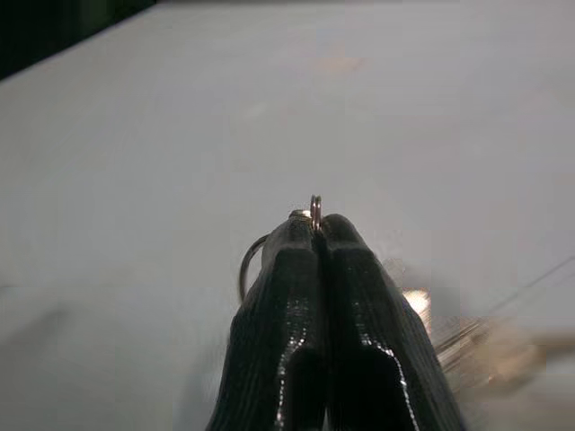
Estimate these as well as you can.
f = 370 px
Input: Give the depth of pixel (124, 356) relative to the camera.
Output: 13.4 centimeters
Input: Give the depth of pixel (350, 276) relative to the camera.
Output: 6.8 centimeters
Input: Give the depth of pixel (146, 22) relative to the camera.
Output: 75.9 centimeters
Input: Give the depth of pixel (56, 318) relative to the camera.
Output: 15.1 centimeters
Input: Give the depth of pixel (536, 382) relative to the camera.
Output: 10.7 centimeters
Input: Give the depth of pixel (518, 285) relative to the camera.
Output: 13.7 centimeters
